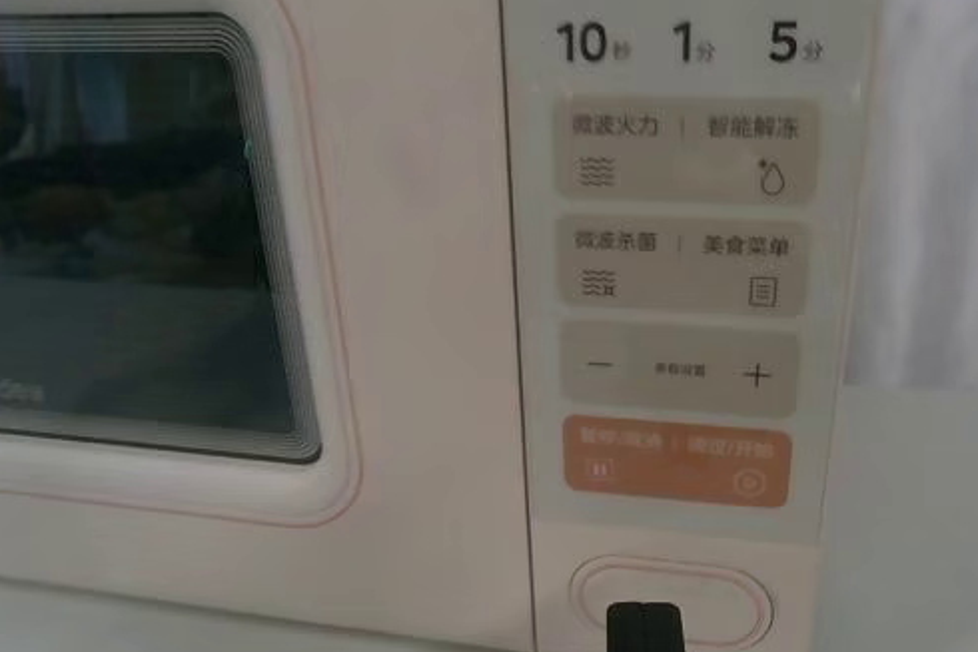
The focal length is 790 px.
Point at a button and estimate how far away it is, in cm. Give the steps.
Pixel: (727, 607)
Opposite edges: (572, 589), (770, 614)
Span in the image = √((770 − 572)² + (614 − 589)²) = 200 px
True span ≈ 5.6 cm
Distance = focal length × true span ÷ span in the image = 790 × 5.6 ÷ 200 = 22.1 cm
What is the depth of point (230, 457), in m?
0.240
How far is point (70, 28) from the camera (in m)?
0.192
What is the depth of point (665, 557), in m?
0.217
